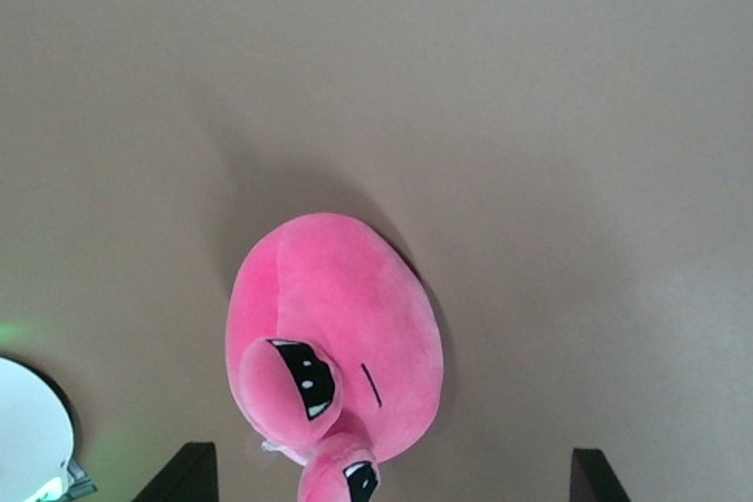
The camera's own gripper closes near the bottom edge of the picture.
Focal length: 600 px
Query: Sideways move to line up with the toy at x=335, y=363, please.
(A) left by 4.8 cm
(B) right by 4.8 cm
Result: (A) left by 4.8 cm
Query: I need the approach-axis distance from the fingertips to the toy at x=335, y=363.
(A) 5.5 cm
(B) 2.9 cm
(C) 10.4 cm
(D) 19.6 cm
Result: (D) 19.6 cm
